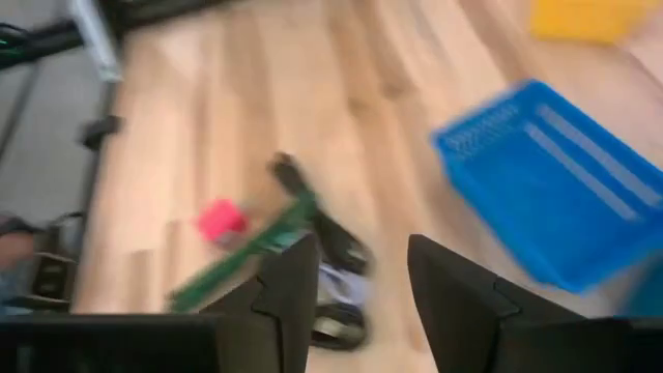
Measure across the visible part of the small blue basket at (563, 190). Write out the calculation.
Real size ≈ 15.6 cm
Edge pixels: (492, 102), (630, 264)
Size in pixels = √((630 − 492)² + (264 − 102)²) = 213 px
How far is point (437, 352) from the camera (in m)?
0.084
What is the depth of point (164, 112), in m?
0.452
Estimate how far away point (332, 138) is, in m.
0.379
